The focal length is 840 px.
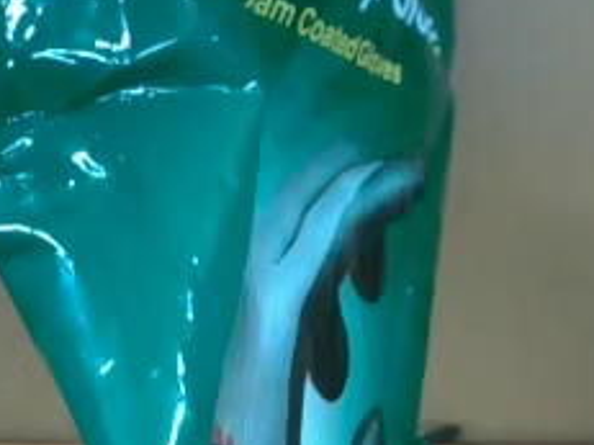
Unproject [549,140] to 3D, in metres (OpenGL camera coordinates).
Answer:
(0.066, 0.022, -0.236)

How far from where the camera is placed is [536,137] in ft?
0.770

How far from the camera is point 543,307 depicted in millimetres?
280

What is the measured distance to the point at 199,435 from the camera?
0.247ft

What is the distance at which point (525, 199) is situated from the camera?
249 millimetres

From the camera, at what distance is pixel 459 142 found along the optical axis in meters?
0.234

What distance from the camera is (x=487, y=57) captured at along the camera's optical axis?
8.56 inches

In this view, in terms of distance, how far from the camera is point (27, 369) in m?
0.292

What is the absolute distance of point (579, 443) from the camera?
1.113 ft

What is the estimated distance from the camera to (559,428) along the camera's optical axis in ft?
1.070
